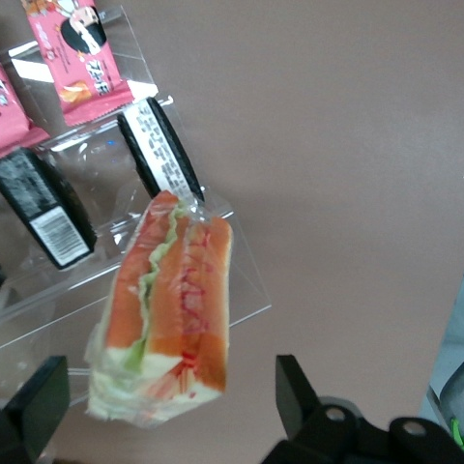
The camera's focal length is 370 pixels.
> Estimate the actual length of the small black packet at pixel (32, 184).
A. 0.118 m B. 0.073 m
B.
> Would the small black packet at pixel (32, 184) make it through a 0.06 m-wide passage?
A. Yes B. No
A.
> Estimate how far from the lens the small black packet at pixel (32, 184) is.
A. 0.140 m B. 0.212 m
B.
